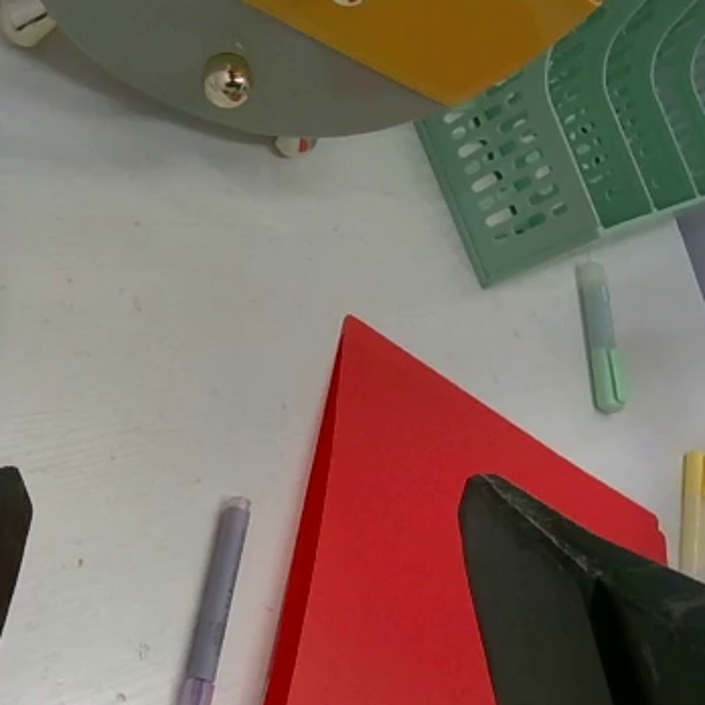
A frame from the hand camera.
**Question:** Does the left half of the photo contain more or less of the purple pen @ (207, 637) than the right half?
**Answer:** More

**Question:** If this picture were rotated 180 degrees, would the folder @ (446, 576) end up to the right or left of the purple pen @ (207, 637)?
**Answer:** Left

